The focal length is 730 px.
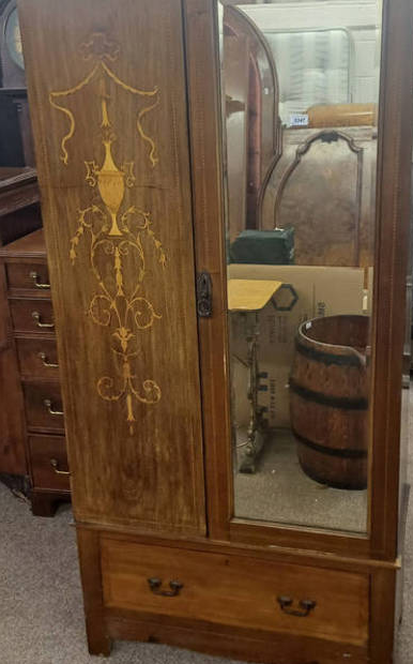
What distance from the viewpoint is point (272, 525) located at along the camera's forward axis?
1.75 meters

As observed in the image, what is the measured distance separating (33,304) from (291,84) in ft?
4.05

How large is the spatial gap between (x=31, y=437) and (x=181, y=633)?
94 cm

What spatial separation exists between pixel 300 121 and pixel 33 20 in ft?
1.92

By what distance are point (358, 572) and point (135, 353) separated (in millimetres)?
725

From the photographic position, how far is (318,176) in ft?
5.18

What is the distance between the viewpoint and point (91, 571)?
1.93 metres

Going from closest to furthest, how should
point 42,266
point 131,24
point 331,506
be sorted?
point 131,24
point 331,506
point 42,266

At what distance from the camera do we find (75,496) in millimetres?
1865

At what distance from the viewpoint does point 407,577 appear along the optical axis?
2241 mm

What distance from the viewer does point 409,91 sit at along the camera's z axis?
1.34m

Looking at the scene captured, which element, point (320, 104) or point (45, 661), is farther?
point (45, 661)

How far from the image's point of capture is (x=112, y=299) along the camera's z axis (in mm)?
1656

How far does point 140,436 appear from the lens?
1757 millimetres

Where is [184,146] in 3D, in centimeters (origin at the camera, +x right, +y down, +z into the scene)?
(-4, -38, 149)

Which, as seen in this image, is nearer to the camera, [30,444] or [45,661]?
[45,661]

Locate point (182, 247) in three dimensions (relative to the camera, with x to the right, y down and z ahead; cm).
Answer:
(-5, -18, 157)

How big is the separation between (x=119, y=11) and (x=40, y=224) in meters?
1.41

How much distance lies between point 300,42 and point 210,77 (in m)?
0.22

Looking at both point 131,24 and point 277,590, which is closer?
point 131,24

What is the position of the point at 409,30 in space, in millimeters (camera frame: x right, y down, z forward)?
(368, -547, 1306)

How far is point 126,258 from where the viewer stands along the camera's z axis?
1.61m

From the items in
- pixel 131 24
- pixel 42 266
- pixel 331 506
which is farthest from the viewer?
pixel 42 266
